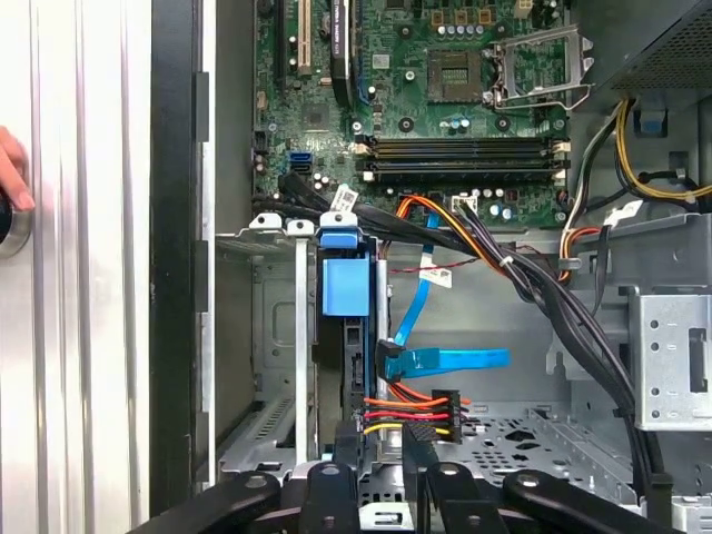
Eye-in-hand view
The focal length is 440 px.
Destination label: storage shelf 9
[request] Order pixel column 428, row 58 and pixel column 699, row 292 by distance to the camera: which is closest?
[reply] Pixel column 699, row 292
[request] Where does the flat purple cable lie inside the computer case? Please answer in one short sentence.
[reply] The flat cable inside the case is blue rather than purple, and it lies near the middle, below the circuit board.
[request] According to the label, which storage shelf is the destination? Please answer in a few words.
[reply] Storage shelf 9
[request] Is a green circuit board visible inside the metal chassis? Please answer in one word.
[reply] Yes
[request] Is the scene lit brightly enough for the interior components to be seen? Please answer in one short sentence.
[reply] Yes, the scene is well lit and the interior components are clearly visible.
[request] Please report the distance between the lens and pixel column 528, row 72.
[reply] Roughly 13.5 inches
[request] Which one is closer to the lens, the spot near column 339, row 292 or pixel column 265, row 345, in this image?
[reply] The spot near column 339, row 292
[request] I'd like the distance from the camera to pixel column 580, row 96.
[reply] Roughly 12.7 inches
